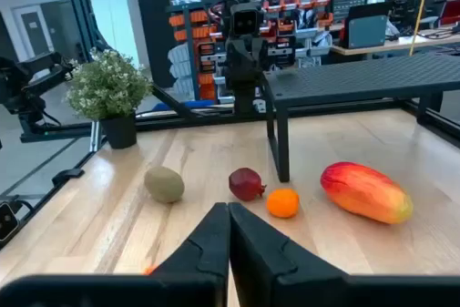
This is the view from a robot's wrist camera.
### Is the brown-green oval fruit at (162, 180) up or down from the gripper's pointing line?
down

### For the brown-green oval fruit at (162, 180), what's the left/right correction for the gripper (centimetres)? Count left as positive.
6.3

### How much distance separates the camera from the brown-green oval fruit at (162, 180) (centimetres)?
44.5

